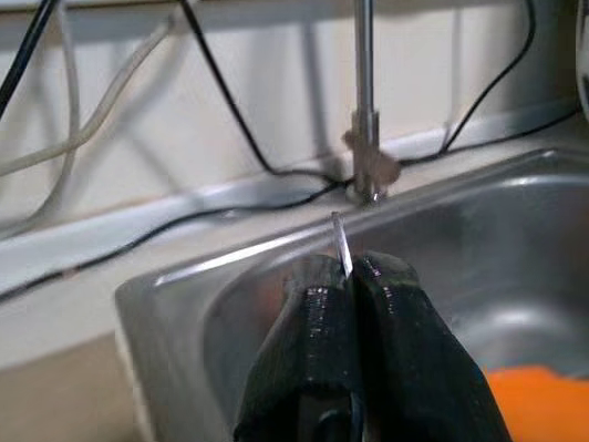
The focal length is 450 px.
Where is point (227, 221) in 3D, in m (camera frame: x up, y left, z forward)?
(-0.001, 0.065, 0.443)

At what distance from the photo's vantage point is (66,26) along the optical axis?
0.31 meters

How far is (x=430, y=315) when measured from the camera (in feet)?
0.23

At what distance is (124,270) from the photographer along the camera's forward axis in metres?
0.38

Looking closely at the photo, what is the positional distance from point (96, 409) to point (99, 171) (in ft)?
0.72

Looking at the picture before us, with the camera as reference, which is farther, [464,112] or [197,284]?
[464,112]

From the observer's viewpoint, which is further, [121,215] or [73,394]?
[121,215]

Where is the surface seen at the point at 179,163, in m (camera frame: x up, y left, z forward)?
(0.053, 0.107, 0.427)

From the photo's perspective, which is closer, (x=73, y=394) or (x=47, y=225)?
(x=73, y=394)

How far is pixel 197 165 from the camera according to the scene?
436 millimetres

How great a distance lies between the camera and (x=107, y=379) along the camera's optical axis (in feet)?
0.85

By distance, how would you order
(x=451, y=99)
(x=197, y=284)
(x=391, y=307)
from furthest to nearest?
(x=451, y=99) → (x=197, y=284) → (x=391, y=307)

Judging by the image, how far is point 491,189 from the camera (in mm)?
475

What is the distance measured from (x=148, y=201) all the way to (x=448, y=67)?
384 mm

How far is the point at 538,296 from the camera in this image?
514 mm

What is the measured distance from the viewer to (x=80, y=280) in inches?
14.53

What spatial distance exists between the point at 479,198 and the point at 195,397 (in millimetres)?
362

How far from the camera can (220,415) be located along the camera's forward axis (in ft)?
0.75

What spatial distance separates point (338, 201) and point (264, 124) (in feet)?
0.36

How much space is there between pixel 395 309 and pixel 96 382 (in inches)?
9.47

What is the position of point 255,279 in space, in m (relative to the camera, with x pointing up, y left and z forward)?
(-0.049, 0.031, 0.364)

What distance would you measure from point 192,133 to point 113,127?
0.07 m

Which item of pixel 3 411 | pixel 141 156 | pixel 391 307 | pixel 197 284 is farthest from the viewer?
pixel 141 156
